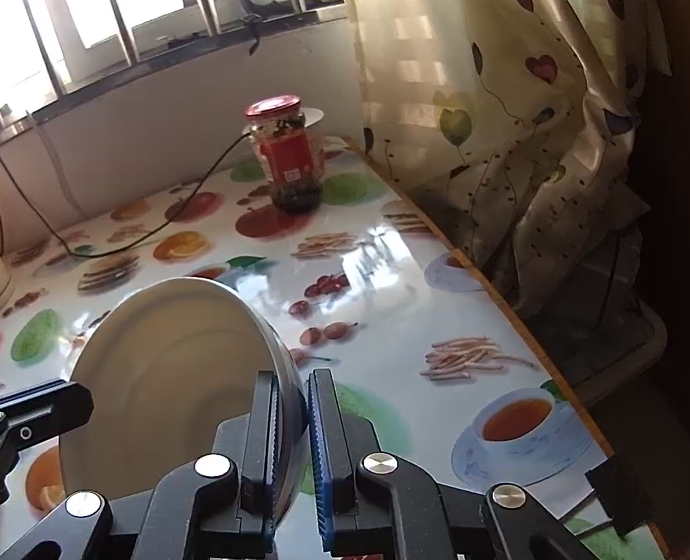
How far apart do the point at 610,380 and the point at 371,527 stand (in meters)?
0.71

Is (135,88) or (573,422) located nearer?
(573,422)

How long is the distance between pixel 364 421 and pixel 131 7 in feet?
2.50

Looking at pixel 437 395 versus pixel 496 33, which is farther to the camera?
pixel 496 33

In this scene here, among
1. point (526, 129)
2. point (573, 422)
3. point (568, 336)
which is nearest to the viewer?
point (573, 422)

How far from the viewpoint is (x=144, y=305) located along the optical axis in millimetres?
146

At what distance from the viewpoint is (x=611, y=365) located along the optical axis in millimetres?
610

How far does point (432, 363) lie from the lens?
29.5cm

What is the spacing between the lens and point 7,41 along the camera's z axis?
43.5 cm

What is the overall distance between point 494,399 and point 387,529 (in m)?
0.22

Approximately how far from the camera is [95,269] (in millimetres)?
486

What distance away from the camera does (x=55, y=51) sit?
506 mm

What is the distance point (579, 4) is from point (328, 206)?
1.957ft

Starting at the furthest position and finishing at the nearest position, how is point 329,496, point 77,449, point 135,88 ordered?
point 135,88 > point 77,449 > point 329,496

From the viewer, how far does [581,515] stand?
0.18 m

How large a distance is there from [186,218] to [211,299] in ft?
1.50

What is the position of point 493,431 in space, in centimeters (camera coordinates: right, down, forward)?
(9.7, 9.6, 24.4)

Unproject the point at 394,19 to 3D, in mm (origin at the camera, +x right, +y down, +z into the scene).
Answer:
(76, -340, 471)

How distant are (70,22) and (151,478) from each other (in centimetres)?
74.5

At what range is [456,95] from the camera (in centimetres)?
47.5

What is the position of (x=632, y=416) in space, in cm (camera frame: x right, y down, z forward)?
(53.1, 24.4, 59.7)

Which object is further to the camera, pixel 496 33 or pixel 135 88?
pixel 135 88

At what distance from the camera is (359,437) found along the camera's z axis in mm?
90
